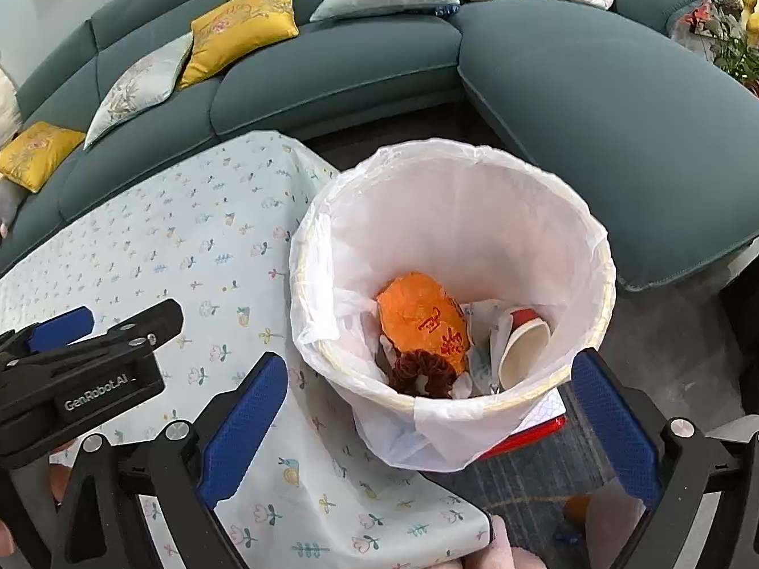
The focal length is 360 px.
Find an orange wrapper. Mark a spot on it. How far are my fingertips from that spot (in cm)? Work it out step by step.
Where the fingertips would meet: pixel (433, 355), depth ≈ 12.9 cm
Orange wrapper: pixel (420, 317), depth ≈ 39.8 cm
Ahead = object depth - fingertip depth = 39.8 - 12.9 = 26.9 cm
Right of the fingertips ≈ -1.3 cm
Down from the fingertips ≈ 3.2 cm
Straight-line distance = √(ahead² + right² + down²) = √(26.9² + (-1.3)² + 3.2²) = 27.1 cm
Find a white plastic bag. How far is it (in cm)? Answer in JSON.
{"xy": [490, 225], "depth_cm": 38.1}
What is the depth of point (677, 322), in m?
0.665
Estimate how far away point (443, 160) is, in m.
0.331
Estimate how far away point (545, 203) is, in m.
0.315
